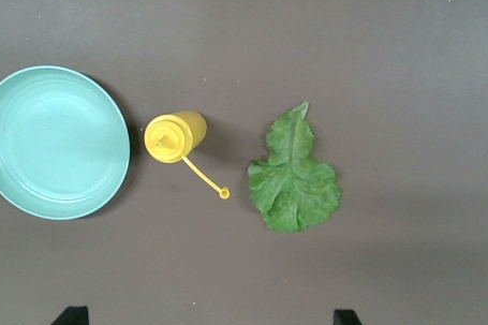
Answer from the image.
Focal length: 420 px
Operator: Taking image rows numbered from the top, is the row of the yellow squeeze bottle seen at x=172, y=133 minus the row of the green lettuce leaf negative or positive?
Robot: negative
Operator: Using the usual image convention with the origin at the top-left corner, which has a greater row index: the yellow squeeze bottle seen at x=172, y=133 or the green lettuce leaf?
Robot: the green lettuce leaf
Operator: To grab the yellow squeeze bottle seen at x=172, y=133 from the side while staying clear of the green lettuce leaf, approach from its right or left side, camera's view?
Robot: left
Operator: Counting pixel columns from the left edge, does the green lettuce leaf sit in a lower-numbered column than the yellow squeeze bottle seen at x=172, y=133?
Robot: no
